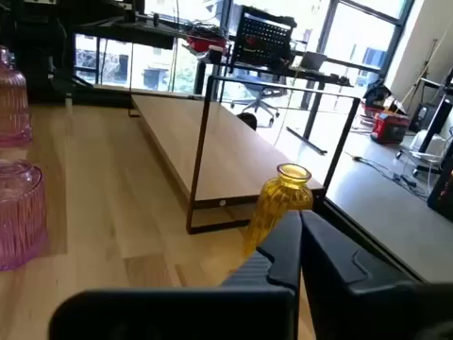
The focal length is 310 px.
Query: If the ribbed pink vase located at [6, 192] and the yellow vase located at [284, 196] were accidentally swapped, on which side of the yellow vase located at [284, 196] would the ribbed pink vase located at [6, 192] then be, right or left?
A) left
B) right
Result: B
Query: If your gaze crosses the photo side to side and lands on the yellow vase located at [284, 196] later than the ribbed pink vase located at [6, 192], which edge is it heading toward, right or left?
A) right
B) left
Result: A
